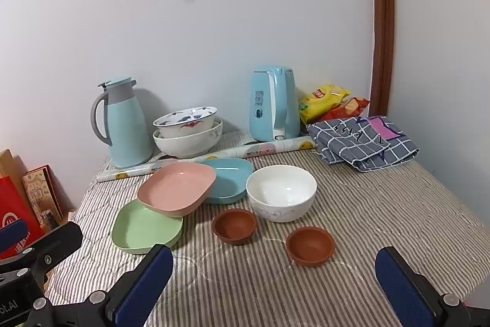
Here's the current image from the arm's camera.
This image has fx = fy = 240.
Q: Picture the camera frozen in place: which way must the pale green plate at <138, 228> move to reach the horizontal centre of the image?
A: Right.
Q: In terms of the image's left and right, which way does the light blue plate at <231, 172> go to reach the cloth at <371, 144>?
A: Right.
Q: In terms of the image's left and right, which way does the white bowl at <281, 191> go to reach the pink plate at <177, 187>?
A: Left.
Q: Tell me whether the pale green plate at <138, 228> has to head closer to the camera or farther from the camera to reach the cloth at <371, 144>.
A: Farther.
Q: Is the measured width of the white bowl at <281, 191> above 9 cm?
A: Yes.
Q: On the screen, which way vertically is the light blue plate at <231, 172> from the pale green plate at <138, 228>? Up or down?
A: Up.
